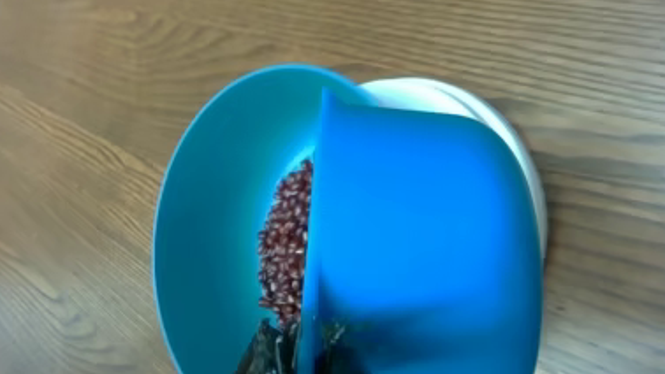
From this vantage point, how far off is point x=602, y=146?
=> 268 mm
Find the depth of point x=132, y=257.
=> 485 mm
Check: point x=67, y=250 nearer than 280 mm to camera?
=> Nope
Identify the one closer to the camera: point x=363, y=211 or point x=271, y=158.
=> Point x=363, y=211
